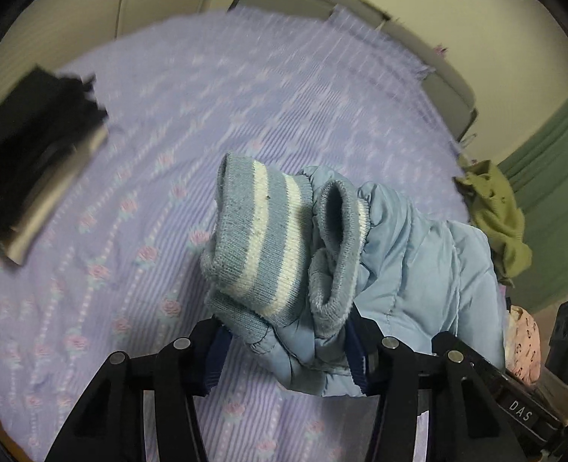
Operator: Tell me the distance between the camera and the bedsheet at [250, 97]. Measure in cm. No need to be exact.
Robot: ~41cm
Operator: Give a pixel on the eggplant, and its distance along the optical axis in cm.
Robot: There isn't an eggplant in this view.
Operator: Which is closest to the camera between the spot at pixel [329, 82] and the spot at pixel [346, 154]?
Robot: the spot at pixel [346, 154]
